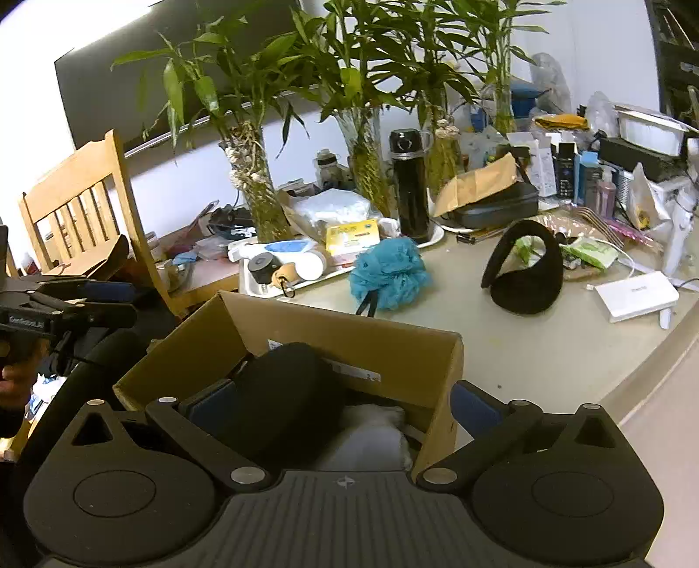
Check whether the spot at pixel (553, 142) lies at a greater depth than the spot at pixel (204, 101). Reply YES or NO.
YES.
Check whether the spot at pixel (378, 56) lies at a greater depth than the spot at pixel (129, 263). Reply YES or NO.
NO.
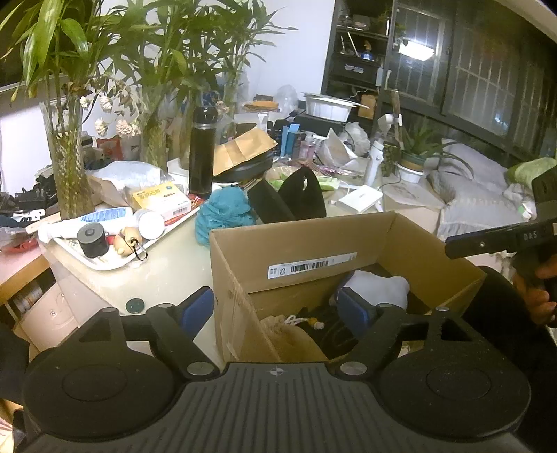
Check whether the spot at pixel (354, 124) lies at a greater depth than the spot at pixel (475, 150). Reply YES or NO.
NO.
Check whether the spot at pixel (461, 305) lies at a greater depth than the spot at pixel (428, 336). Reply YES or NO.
YES.
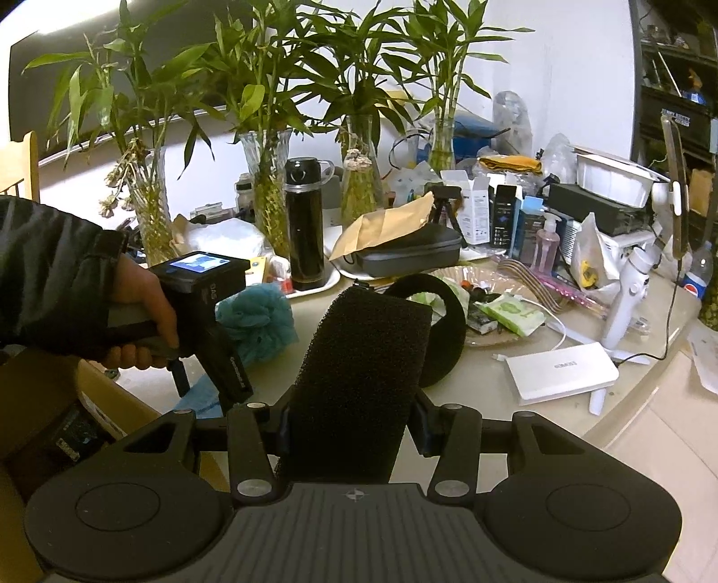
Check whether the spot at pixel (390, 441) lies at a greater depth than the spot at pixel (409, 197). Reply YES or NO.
NO.
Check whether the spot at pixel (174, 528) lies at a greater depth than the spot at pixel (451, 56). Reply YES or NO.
NO.
